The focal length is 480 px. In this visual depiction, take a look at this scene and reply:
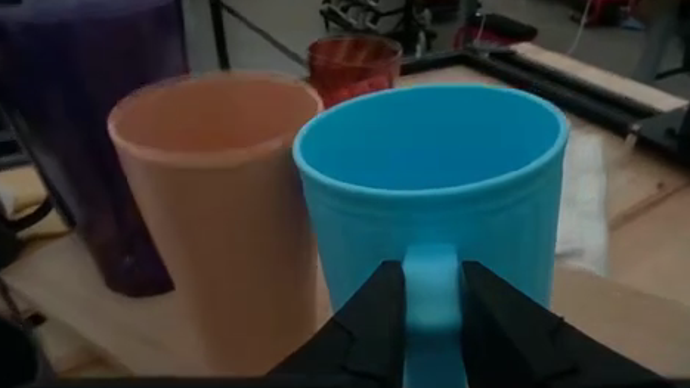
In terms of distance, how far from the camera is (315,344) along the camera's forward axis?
67mm

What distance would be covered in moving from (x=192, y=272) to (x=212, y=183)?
1.83 inches

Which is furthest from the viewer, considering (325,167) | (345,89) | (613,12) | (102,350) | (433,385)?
(613,12)

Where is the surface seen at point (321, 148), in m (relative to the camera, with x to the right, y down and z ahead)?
(-0.008, -0.015, 0.165)

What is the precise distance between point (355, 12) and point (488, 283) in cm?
378.6

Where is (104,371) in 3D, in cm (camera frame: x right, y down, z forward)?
(-14.4, 10.7, 29.8)

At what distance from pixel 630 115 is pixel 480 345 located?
0.612m

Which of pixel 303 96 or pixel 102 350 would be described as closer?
pixel 303 96

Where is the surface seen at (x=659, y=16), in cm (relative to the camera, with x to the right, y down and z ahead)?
(141.0, -79.7, 201.9)

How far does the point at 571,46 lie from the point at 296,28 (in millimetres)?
2179

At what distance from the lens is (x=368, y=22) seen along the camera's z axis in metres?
3.445

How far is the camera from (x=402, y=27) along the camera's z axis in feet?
11.198

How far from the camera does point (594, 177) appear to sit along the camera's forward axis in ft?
1.462

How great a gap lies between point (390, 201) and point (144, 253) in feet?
0.662

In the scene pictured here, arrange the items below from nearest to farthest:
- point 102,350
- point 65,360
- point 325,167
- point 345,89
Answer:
point 325,167, point 102,350, point 65,360, point 345,89

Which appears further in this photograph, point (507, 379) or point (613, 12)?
point (613, 12)

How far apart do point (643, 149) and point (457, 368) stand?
536 millimetres

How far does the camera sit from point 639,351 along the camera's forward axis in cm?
24.7

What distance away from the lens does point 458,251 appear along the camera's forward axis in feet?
0.386

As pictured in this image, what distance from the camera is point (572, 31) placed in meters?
3.820

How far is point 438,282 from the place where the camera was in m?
0.096

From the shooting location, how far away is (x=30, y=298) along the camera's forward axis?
0.965 ft

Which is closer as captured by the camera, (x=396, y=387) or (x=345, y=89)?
(x=396, y=387)
